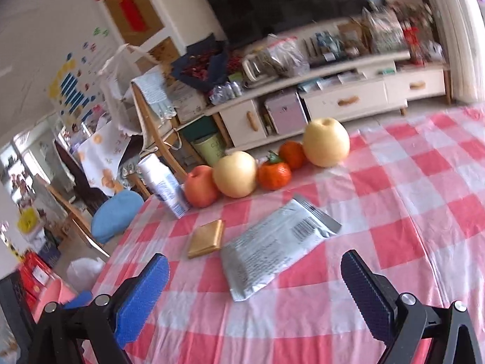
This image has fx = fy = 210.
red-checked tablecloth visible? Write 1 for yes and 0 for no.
1

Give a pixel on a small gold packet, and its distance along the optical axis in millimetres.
206,239, 306 mm

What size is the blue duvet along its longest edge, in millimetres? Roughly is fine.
I don't see any blue duvet in this image.

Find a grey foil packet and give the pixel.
275,245

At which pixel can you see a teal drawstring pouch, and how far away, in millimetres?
I can't spot any teal drawstring pouch.

